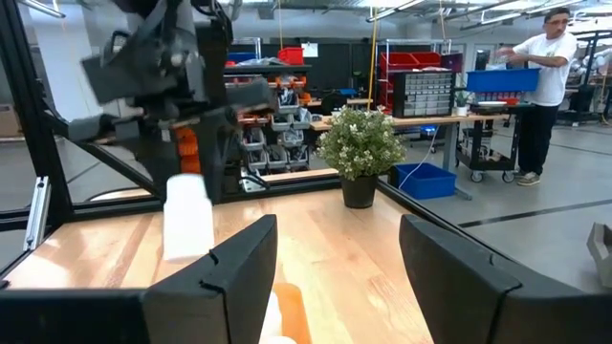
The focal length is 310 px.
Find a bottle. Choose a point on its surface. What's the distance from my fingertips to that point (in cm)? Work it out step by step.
Where the fingertips would meet: pixel (337, 226), depth ~ 10.9 cm
Bottle: pixel (187, 205), depth ~ 25.6 cm
Ahead = object depth - fingertip depth = 25.6 - 10.9 = 14.7 cm
Right of the fingertips ~ -11.0 cm
Down from the fingertips ~ 0.8 cm
Straight-line distance = sqrt(ahead**2 + right**2 + down**2) = sqrt(14.7**2 + (-11.0)**2 + 0.8**2) = 18.4 cm
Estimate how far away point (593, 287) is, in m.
1.59
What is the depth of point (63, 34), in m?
4.47
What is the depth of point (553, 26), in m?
2.66
